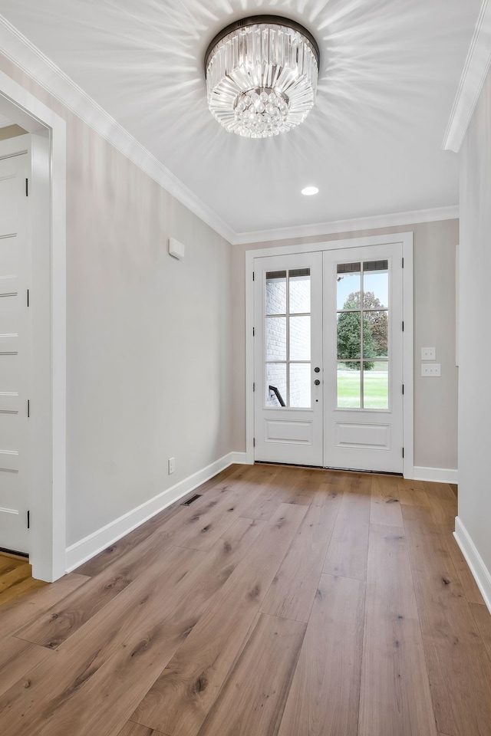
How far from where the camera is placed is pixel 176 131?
2.39m

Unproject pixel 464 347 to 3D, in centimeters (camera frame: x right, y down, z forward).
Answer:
(129, -12, 230)

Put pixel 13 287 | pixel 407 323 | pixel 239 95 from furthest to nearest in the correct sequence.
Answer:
pixel 407 323
pixel 13 287
pixel 239 95

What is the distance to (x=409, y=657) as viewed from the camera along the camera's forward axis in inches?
56.6

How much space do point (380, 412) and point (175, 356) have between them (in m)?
2.04

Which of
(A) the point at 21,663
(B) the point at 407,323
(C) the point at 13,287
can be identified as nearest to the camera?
(A) the point at 21,663

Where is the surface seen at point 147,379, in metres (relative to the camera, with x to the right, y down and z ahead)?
(-0.68, 0.08, 2.73)

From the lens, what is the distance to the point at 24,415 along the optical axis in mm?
2193

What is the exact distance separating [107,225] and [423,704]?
8.55ft

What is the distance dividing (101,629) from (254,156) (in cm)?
280

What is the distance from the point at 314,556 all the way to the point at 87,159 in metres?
2.56

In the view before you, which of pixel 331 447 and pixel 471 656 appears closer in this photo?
pixel 471 656

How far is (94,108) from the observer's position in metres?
2.14

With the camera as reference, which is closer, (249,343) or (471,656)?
(471,656)

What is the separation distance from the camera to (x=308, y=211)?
3656mm

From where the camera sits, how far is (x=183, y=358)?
128 inches

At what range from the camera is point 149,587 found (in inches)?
74.5

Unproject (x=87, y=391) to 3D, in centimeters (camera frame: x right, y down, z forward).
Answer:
(-87, 13, 217)

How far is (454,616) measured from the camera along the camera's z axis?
167cm

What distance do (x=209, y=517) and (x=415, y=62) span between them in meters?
2.84

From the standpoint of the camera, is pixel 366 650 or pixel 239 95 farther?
pixel 239 95

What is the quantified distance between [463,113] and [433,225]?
1.59m

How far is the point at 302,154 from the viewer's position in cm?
264
